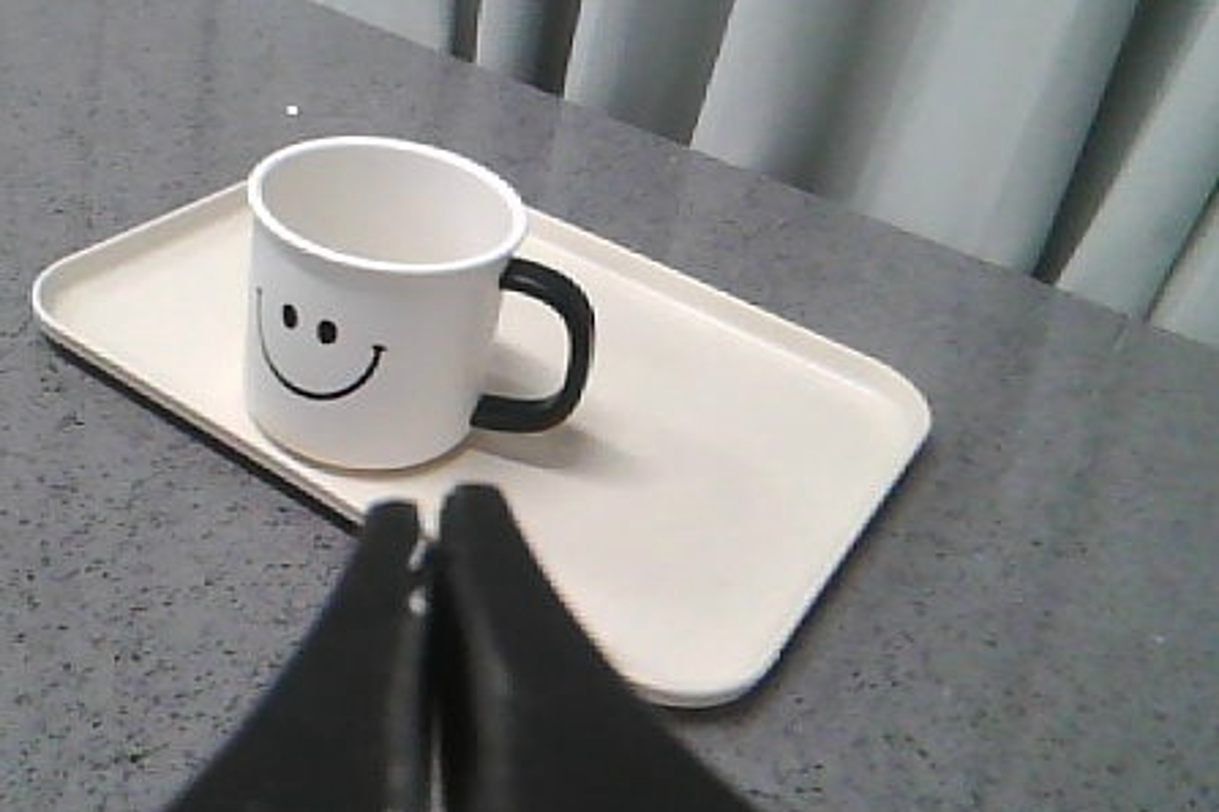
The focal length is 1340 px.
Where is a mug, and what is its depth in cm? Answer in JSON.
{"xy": [388, 238], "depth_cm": 49.5}
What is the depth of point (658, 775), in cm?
7.2
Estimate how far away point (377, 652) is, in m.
0.085
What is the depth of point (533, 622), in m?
0.089
